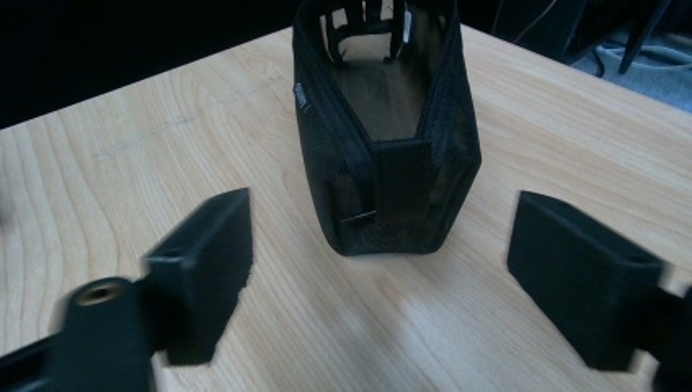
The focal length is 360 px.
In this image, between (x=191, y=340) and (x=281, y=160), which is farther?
(x=281, y=160)

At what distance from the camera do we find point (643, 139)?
0.228 meters

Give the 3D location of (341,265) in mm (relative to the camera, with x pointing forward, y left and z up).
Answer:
(175, 2, -34)

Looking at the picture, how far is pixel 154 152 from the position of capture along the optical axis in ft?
0.784

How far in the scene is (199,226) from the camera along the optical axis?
0.248ft

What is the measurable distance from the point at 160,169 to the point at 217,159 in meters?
0.036

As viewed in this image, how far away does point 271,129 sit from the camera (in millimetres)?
250

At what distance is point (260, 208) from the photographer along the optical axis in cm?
20.2

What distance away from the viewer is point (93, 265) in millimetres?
181

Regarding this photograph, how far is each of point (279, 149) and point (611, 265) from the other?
0.654 feet

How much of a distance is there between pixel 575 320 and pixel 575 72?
0.280 m

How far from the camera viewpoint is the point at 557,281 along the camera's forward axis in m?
0.079

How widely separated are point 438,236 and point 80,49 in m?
0.444

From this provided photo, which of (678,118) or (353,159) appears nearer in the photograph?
(353,159)

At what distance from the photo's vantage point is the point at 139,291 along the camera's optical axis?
0.208ft

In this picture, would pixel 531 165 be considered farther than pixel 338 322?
Yes

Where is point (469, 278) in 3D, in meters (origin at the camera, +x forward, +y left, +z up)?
(0.168, -0.059, -0.039)
